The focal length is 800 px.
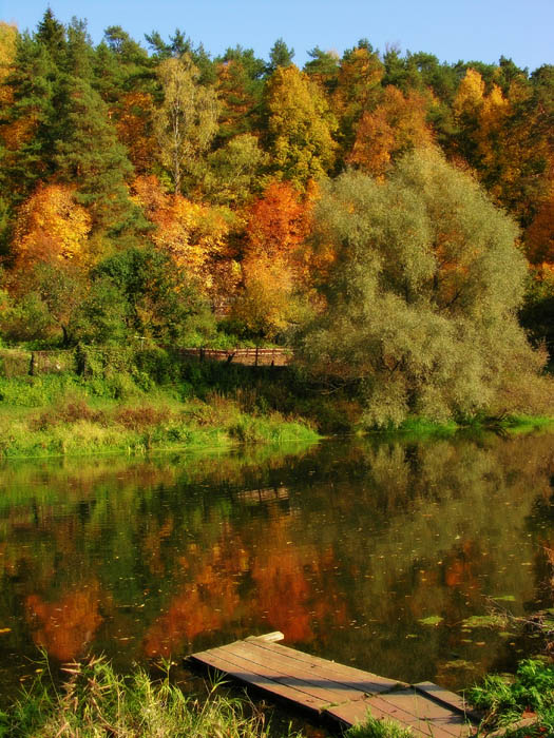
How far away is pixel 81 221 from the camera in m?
44.2

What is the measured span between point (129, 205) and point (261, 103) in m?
17.6

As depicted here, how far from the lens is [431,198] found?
97.9 ft

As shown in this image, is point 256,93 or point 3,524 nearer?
point 3,524

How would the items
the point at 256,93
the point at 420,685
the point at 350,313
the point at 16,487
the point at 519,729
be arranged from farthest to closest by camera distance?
the point at 256,93
the point at 350,313
the point at 16,487
the point at 420,685
the point at 519,729

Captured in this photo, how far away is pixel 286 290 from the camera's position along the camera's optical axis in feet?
129

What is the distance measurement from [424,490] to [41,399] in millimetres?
15433

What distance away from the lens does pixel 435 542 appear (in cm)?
1353

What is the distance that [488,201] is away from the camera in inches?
1221

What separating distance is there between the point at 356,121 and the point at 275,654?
5473 cm

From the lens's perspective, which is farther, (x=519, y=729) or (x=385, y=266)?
(x=385, y=266)

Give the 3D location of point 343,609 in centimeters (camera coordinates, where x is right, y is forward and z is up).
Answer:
(84, 1007, -303)

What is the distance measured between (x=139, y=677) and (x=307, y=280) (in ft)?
89.0

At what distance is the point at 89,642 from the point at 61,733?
3.38 meters

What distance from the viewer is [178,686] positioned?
790cm

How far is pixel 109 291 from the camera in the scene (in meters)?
32.0

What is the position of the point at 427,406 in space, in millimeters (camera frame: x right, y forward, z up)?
(5259, 27891, -1305)

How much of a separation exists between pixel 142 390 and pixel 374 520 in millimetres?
16768

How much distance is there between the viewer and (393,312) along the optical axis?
28047 mm

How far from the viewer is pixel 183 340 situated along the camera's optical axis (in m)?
33.8

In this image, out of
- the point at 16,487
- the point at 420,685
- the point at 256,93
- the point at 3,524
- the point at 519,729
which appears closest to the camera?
the point at 519,729

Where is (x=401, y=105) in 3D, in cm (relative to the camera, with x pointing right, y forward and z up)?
(856, 5500, 1809)

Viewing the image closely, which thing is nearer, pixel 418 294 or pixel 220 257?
pixel 418 294
